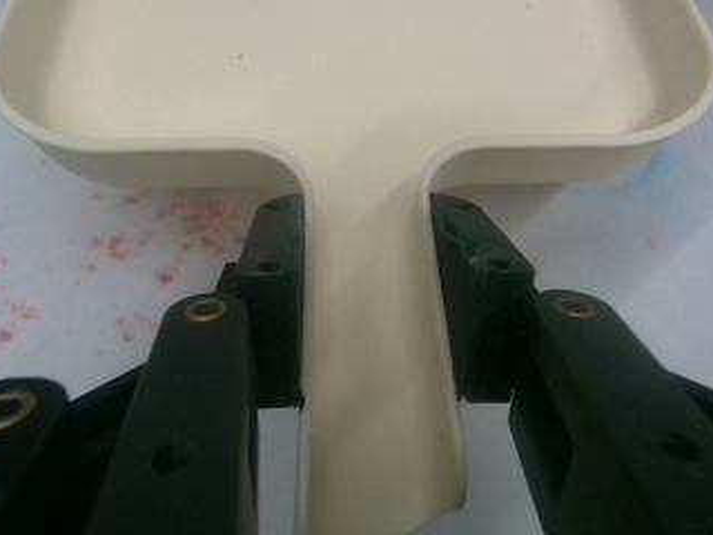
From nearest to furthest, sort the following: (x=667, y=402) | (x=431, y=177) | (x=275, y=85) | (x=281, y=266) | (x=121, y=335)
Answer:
(x=667, y=402)
(x=281, y=266)
(x=431, y=177)
(x=275, y=85)
(x=121, y=335)

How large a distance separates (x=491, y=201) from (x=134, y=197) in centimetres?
11.7

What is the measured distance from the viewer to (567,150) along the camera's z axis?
0.325 ft

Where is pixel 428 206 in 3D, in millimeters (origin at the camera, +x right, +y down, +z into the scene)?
(15, -12, 99)

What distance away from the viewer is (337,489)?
0.292 feet

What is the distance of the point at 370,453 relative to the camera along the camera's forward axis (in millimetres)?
90

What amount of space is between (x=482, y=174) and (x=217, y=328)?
0.233 feet

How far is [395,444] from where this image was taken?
90mm

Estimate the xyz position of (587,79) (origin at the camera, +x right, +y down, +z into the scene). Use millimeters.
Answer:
(59, -48, 126)

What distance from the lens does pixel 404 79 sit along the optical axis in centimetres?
12.6

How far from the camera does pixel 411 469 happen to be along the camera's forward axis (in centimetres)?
8.8

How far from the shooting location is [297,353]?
7.8cm

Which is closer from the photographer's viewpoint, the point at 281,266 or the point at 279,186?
the point at 281,266

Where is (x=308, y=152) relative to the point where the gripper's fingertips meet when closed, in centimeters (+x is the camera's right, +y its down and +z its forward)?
(-1.2, -2.3, 0.9)

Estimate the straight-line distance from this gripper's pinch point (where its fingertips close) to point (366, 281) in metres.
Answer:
0.009

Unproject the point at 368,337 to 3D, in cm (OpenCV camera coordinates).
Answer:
(0.2, 1.4, 9.9)

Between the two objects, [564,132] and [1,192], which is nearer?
[564,132]

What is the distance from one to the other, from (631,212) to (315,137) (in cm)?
10.4

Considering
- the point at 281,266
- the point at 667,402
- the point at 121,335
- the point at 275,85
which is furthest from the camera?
the point at 121,335

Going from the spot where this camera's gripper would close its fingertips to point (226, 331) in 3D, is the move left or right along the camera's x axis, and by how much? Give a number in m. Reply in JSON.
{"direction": "left", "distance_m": 0.019}

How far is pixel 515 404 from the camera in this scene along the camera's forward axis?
80 mm

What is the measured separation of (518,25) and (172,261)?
0.401 feet

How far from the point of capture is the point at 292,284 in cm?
7.5

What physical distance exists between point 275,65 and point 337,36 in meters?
0.02

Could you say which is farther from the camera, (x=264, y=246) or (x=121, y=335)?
(x=121, y=335)

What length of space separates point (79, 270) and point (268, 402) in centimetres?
10.7

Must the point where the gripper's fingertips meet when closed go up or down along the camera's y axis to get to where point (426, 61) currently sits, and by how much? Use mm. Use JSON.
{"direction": "up", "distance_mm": 50}
